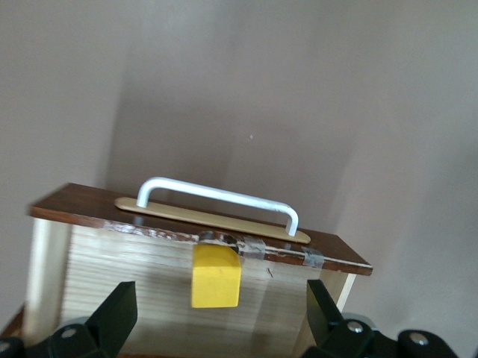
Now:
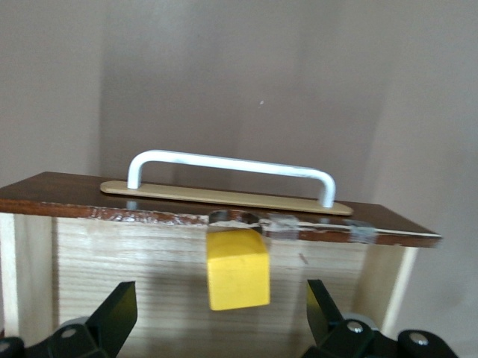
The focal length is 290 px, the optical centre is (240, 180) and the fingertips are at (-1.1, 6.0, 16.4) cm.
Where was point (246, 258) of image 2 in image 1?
[223, 269]
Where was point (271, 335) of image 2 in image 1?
[237, 332]
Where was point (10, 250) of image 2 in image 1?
[40, 245]
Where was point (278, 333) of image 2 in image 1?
[243, 332]
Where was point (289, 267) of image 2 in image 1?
[258, 278]
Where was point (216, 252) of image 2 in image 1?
[200, 262]
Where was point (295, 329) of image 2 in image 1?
[257, 329]
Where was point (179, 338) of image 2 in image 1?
[162, 328]
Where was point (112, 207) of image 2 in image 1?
[125, 222]
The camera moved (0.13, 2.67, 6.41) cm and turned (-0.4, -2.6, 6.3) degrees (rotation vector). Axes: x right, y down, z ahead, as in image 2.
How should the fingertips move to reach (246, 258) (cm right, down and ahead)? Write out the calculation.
In image 1: (223, 269)
Lens distortion: small
Without the rotation = (223, 269) rotated by (0.4, 2.6, -6.3) degrees = (246, 267)
Shift in y = 267 − 258 = 9 px, too small to triangulate
Depth by eye ≈ 22.2 cm
Right of the camera = (x − centre x) × depth / focal length = (246 − 240) × 22.2 / 290 = 0.5 cm
Down from the camera = (y − centre y) × depth / focal length = (258 − 180) × 22.2 / 290 = 6.0 cm
Offset = (right, down, depth) − fingertips = (0.5, 6.0, 22.2) − (-1.1, 6.0, 16.4) = (1.6, 0.0, 5.8) cm
Between the fingers? no
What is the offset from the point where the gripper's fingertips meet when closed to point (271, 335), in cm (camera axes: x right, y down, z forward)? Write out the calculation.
In image 1: (237, 332)
Lens distortion: small
Without the rotation = (237, 332) rotated by (0.4, 2.6, -6.3) degrees = (267, 328)
Shift in y = 328 − 335 = -7 px, too small to triangulate
Depth by eye ≈ 30.1 cm
Right of the camera ≈ 3.2 cm
Down from the camera ≈ 16.3 cm
Offset = (right, down, depth) − fingertips = (3.2, 16.3, 30.1) − (-1.1, 6.0, 16.4) = (4.3, 10.3, 13.7) cm
Between the fingers? no
